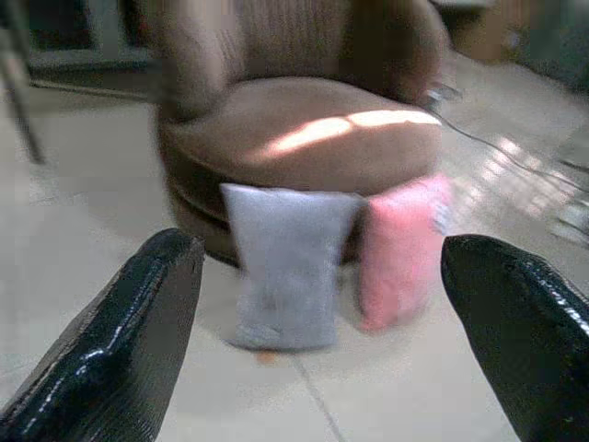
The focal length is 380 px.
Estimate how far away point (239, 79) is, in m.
1.02
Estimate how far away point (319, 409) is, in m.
0.83
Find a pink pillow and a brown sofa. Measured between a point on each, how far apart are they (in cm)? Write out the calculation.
Pink pillow: pixel (401, 249), depth ≈ 83.4 cm
Brown sofa: pixel (304, 138), depth ≈ 83.3 cm
Gap across the image ≈ 32.8 cm
Depth gap = 83.4 − 83.3 = 0.1 cm
Distance = √(gap across the image² + depth gap²) = √(32.8² + 0.1²) = 32.8 cm
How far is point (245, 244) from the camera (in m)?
0.75
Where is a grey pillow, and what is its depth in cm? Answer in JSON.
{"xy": [284, 261], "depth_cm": 72.6}
